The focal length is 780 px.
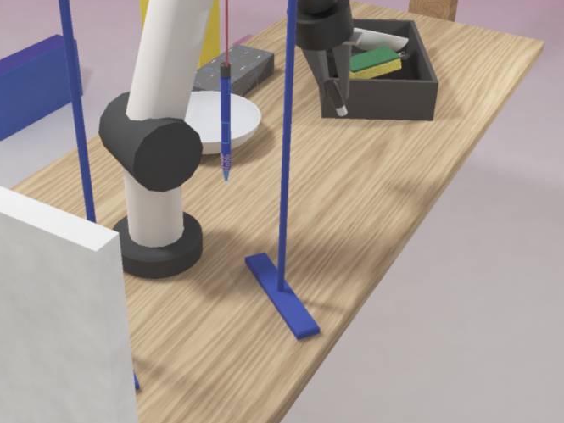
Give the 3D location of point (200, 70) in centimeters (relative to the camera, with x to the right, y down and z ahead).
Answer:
(-15.1, -26.0, 143.0)

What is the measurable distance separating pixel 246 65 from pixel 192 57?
1.895 feet

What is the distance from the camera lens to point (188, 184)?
1.192m

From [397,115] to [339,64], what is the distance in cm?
36.4

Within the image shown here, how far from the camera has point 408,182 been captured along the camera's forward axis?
1.217 m

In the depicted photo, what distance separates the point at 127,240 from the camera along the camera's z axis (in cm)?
101.3

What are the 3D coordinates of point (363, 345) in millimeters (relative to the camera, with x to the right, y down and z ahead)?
(209, 344, 2002)

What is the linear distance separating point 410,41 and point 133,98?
83.3cm

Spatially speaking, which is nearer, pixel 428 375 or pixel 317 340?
pixel 317 340

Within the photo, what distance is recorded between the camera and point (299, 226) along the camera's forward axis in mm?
1110

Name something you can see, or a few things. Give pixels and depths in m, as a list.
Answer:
- pen [226,119]: 0.805 m
- sponge [374,64]: 1.385 m
- bowl [379,41]: 1.433 m
- plug [336,97]: 1.090 m

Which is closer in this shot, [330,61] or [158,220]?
[158,220]

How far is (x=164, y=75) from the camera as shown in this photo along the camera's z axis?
882 millimetres

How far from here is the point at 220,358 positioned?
0.893m

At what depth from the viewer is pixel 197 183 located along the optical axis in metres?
1.195

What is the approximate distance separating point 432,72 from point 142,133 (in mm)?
671

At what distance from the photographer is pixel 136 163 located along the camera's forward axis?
897 millimetres

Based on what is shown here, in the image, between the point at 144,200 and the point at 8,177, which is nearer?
the point at 144,200
